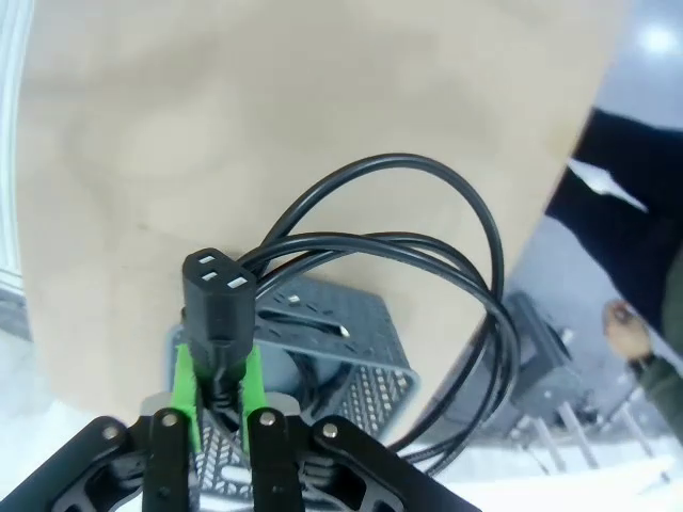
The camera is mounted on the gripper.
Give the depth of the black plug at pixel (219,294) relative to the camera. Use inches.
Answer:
It's about 3.7 inches away.
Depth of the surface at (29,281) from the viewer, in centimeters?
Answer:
Approximately 39.2 centimeters.
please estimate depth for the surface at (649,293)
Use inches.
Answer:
Depth: 19.7 inches.
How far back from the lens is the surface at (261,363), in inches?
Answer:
The surface at (261,363) sits about 18.4 inches away.
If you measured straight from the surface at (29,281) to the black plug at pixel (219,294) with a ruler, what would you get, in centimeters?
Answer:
It comes to 48.1 centimeters.
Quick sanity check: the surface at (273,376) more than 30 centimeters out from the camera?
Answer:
Yes.
